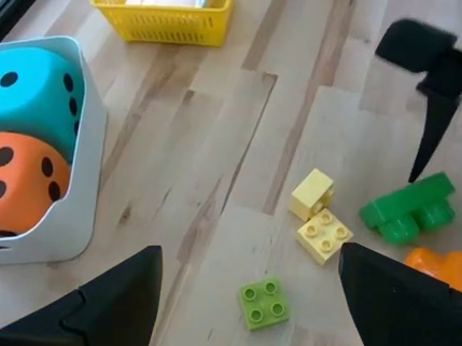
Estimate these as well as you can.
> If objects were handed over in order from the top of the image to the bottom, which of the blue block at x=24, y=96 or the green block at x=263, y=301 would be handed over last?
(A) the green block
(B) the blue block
(A) the green block
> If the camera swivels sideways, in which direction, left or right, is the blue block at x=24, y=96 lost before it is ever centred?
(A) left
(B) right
(B) right
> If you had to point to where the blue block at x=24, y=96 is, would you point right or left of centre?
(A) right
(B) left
(B) left
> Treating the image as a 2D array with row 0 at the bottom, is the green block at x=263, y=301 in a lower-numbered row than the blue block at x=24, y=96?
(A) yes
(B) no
(A) yes
